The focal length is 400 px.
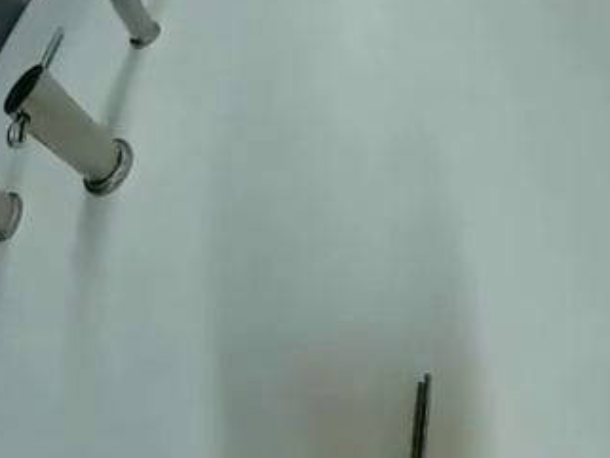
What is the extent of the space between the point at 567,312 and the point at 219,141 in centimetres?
14.7

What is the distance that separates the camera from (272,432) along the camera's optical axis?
0.389 feet

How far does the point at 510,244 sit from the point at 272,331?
0.286 ft

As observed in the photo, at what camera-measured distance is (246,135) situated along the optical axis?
15.9cm

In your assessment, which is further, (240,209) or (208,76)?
(208,76)

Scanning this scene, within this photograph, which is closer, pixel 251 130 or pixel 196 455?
pixel 196 455

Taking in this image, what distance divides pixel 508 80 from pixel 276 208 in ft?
0.37

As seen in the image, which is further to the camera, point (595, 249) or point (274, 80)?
point (274, 80)

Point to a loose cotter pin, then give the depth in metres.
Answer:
(420, 417), 0.112 metres

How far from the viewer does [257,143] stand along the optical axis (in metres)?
0.16

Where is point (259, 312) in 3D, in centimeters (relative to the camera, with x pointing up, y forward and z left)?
(-2.7, 13.3, 1.6)

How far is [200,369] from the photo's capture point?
0.13 m

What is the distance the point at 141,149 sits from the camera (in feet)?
0.55

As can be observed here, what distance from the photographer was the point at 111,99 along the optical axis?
0.18 metres

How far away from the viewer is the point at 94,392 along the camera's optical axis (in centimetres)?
13.3

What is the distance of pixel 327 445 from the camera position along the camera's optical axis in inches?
4.50

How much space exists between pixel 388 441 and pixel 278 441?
0.04 meters

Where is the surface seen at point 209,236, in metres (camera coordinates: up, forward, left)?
(-0.002, 0.146, 0.035)
